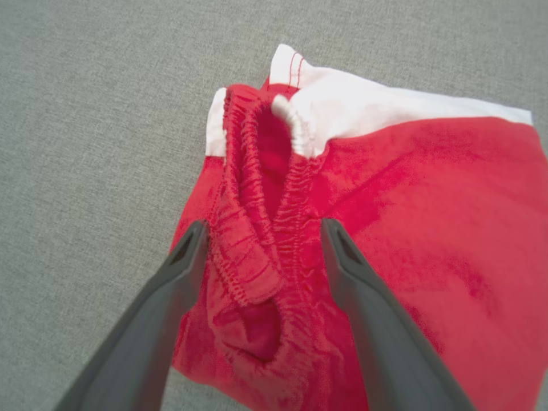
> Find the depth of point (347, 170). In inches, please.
Point (347, 170) is at a depth of 5.2 inches.
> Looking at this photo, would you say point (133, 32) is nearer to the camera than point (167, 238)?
Nope.
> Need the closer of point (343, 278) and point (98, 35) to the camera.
Looking at point (343, 278) and point (98, 35), the camera sits closer to point (343, 278).
